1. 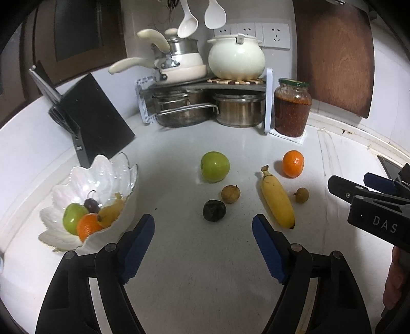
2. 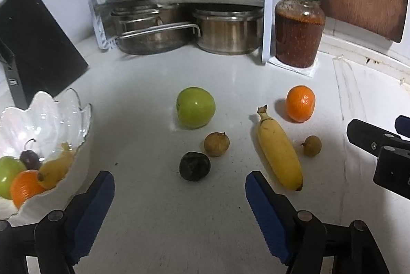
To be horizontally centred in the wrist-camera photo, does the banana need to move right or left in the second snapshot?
left

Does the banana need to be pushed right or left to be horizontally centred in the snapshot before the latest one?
left

